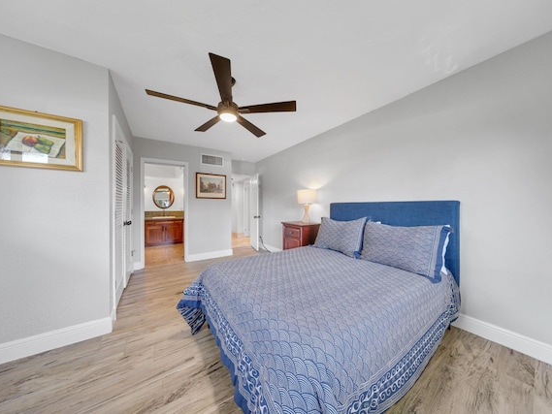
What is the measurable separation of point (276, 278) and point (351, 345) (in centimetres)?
76

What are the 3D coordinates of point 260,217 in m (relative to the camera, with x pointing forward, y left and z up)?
(5.25, 0.43, -0.28)

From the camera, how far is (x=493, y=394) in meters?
1.29

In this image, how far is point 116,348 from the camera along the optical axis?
169 cm

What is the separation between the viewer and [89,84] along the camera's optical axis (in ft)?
6.00

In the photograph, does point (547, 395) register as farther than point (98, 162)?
No

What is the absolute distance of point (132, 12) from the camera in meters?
1.35

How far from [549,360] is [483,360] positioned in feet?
1.47

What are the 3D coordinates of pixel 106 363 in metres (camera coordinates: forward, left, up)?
(1.53, 1.35, -1.24)

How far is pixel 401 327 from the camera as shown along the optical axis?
1.17 m

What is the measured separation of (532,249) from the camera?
1606 millimetres

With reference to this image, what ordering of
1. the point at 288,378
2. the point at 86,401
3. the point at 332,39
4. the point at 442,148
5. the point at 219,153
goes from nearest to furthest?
the point at 288,378, the point at 86,401, the point at 332,39, the point at 442,148, the point at 219,153

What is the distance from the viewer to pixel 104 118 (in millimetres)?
1862

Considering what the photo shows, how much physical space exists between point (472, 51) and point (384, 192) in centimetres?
149

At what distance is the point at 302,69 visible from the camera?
6.27 ft

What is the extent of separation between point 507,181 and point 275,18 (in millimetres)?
2352

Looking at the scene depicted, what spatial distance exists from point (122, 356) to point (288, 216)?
339 cm

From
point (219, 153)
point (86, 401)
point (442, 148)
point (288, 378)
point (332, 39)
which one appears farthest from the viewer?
point (219, 153)

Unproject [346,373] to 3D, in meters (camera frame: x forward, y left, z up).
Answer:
(0.84, -0.30, -0.72)

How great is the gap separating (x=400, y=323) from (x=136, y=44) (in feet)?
9.37

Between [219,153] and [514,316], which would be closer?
[514,316]

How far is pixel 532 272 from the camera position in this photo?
1608mm

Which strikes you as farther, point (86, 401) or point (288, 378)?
point (86, 401)
